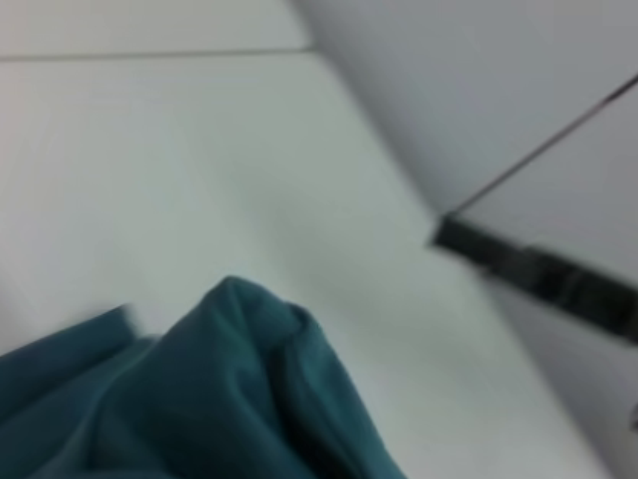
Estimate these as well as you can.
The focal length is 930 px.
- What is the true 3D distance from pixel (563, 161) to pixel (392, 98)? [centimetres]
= 16.7
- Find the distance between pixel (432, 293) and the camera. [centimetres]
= 76.6
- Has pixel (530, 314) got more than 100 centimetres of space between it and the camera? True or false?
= False.
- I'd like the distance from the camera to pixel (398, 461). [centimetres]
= 60.6
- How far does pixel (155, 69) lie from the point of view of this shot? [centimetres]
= 66.5
